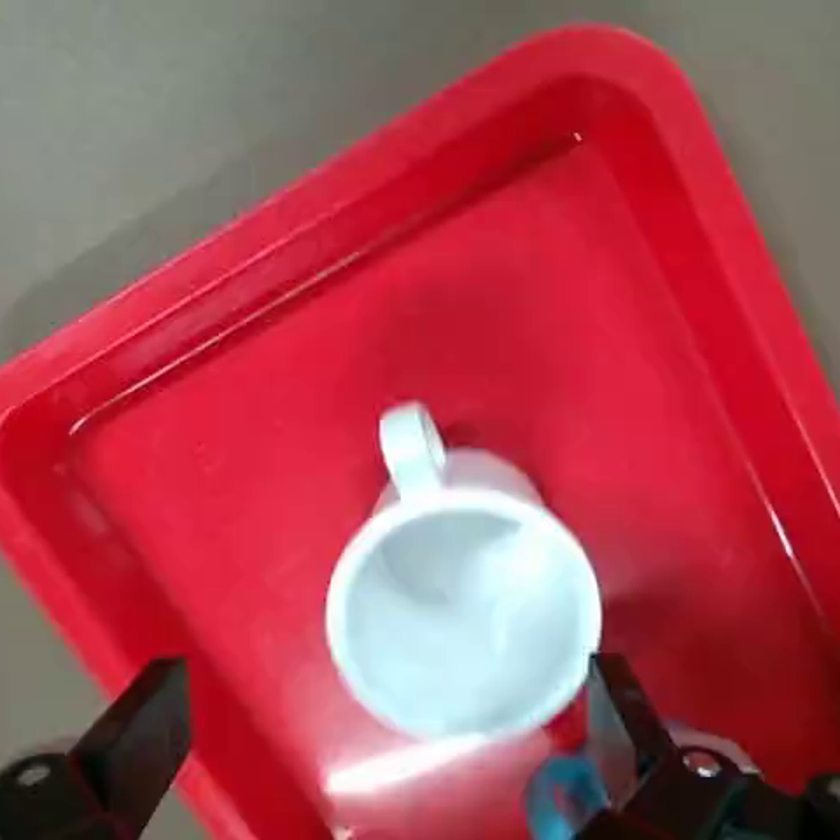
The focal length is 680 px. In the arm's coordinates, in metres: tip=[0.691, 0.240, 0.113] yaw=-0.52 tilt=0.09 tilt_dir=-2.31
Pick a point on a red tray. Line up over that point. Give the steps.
Red tray: pixel (536, 261)
Going straight down, the gripper lands at: (410, 541)
Error right in the picture ≈ 0.044 m
Error up in the picture ≈ 0.092 m
Picture right, in the arm's axes = (cos(yaw), sin(yaw)) = (cos(-0.52), sin(-0.52)) = (0.868, -0.497)
Picture up, in the arm's axes = (-sin(yaw), cos(yaw)) = (0.497, 0.868)
Move = error right × picture right + error up × picture up = 0.044 × (0.868, -0.497) + 0.092 × (0.497, 0.868) = (0.084, 0.058) m
New position = tip + move = (0.691, 0.240) + (0.084, 0.058) = (0.775, 0.298) m
Length of the move = √(0.084² + 0.058²) = 0.102 m
Lined up before moving (within 0.02 m)? 0.102 ≥ 0.02, so no
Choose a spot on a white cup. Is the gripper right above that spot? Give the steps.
White cup: pixel (466, 594)
Going straight down, the gripper lands at: (410, 541)
Error right in the picture ≈ 0.019 m
Error up in the picture ≈ -0.017 m
Picture right, in the arm's axes = (cos(yaw), sin(yaw)) = (cos(-0.52), sin(-0.52)) = (0.868, -0.497)
Picture up, in the arm's axes = (-sin(yaw), cos(yaw)) = (0.497, 0.868)
Move = error right × picture right + error up × picture up = 0.019 × (0.868, -0.497) + (-0.017) × (0.497, 0.868) = (0.008, -0.024) m
New position = tip + move = (0.691, 0.240) + (0.008, -0.024) = (0.699, 0.216) m
Length of the move = √(0.008² + (-0.024)²) = 0.025 m
Lined up (within 0.02 m)? 0.025 ≥ 0.02, so no
